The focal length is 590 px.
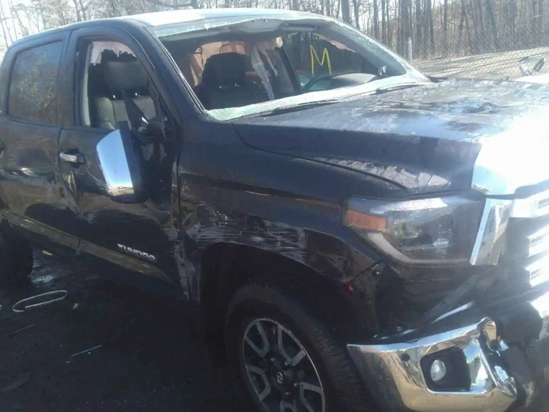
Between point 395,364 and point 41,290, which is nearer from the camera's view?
point 395,364

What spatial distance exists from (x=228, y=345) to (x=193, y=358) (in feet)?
3.44

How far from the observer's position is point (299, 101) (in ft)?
10.1

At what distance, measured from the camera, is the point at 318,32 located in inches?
153

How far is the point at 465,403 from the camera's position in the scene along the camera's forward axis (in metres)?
1.99

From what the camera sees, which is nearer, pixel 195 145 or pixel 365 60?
pixel 195 145

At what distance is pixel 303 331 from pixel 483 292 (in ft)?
2.30

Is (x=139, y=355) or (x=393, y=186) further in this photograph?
(x=139, y=355)

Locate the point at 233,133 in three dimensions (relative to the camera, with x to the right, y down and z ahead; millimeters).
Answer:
(-176, -315, 2628)

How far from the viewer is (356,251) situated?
2.06 metres

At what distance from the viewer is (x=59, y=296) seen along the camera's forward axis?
5.14 meters

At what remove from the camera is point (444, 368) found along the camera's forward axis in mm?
2012

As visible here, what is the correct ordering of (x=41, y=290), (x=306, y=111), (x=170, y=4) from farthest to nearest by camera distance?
(x=170, y=4)
(x=41, y=290)
(x=306, y=111)

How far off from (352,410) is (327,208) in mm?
781

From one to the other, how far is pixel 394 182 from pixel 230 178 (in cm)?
77

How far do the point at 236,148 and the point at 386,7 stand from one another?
90.7ft

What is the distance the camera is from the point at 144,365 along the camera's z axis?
3.75 metres

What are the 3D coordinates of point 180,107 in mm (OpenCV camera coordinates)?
(-447, -466, 2869)

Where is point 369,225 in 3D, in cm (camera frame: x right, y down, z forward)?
(32, 7, 202)

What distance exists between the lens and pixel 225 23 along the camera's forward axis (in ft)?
11.4

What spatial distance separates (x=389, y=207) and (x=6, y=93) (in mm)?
3530

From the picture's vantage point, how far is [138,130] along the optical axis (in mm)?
2910

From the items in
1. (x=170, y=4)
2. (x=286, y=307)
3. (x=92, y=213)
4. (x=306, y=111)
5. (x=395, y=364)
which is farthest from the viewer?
(x=170, y=4)
